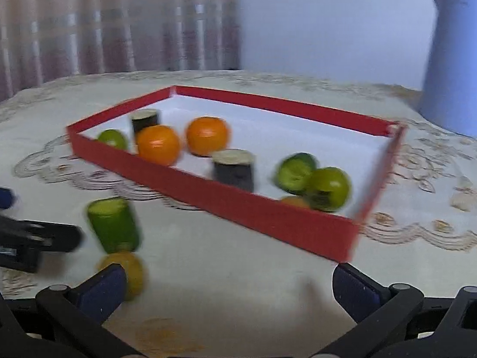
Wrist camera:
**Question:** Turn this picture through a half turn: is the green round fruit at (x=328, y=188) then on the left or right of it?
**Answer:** left

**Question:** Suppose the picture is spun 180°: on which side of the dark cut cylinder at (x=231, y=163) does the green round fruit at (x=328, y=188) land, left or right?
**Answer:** left

